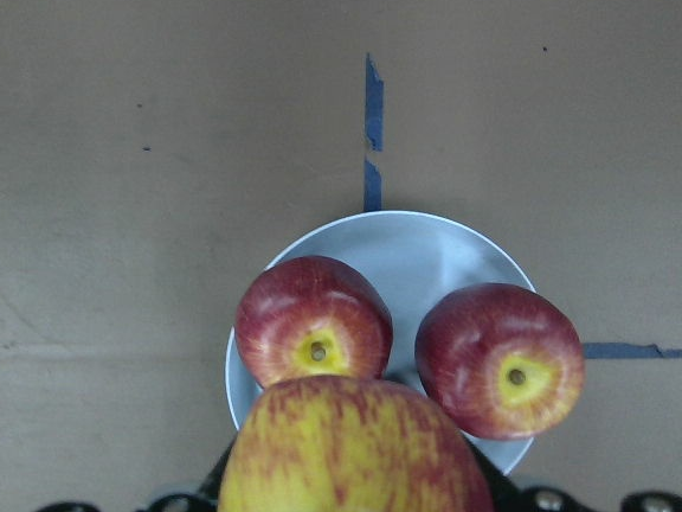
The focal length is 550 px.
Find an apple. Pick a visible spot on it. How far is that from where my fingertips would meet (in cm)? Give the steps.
Where the fingertips would meet: pixel (346, 447), depth ≈ 16.0 cm
Apple: pixel (499, 353), depth ≈ 25.5 cm
Ahead = object depth - fingertip depth = 25.5 - 16.0 = 9.5 cm
Right of the fingertips ≈ 7.8 cm
Down from the fingertips ≈ -1.0 cm
Straight-line distance = √(ahead² + right² + down²) = √(9.5² + 7.8² + (-1.0)²) = 12.3 cm
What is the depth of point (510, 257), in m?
0.32
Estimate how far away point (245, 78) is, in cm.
30.4
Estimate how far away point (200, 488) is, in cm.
11.9
